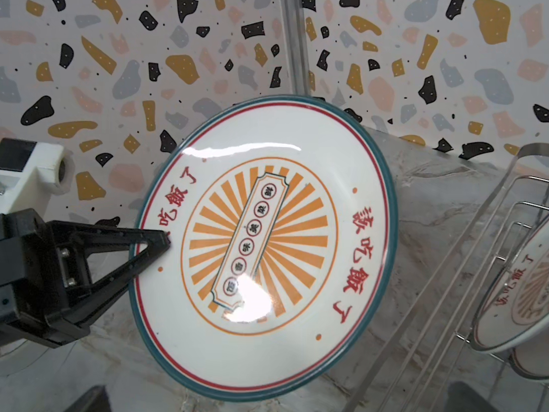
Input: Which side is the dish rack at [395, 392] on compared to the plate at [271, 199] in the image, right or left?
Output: right
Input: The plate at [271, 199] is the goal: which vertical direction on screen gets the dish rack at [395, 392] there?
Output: up
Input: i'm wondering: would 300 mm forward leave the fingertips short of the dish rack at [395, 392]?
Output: no
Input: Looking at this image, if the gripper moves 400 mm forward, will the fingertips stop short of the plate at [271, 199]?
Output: no
